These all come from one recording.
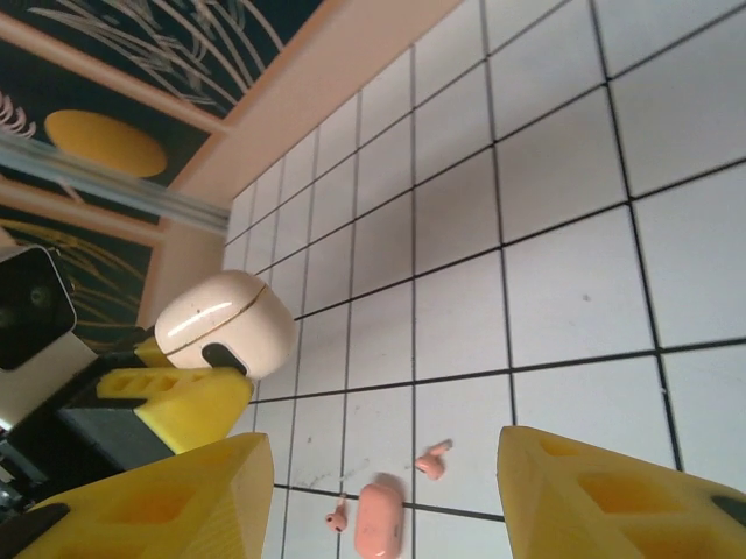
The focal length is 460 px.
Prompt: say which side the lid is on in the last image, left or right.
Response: left

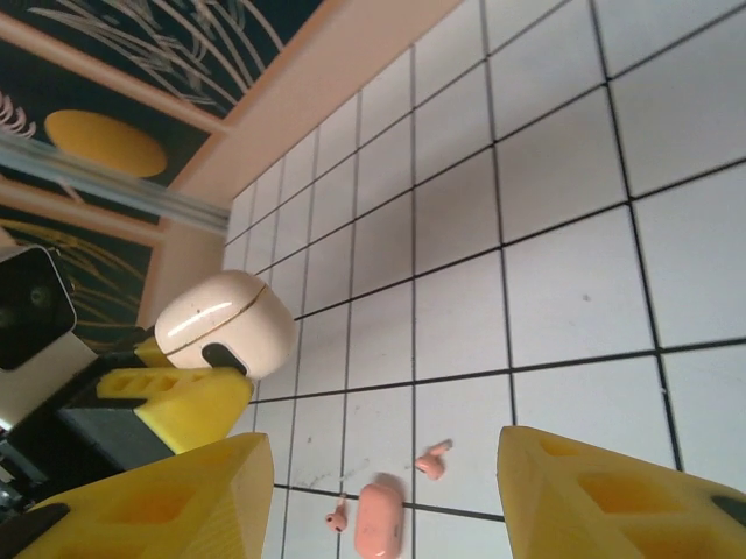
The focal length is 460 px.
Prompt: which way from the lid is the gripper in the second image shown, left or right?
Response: right

